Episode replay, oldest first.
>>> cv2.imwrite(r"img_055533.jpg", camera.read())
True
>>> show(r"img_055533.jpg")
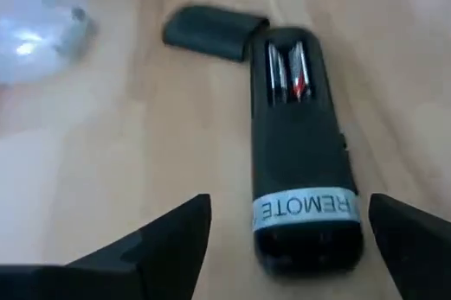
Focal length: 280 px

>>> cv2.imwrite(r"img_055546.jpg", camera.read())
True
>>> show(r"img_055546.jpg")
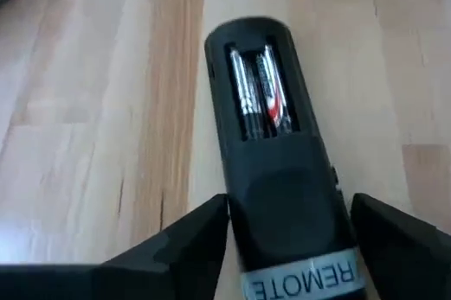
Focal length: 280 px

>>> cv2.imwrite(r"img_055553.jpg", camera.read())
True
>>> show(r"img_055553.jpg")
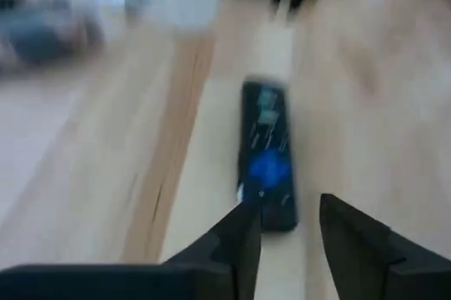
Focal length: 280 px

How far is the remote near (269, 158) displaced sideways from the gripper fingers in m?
Left: 0.008 m.
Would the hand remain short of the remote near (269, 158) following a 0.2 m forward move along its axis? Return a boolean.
False
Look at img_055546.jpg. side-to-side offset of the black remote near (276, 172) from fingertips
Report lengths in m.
Left: 0.006 m.
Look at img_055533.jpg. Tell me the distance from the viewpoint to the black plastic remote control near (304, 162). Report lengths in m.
0.109 m.
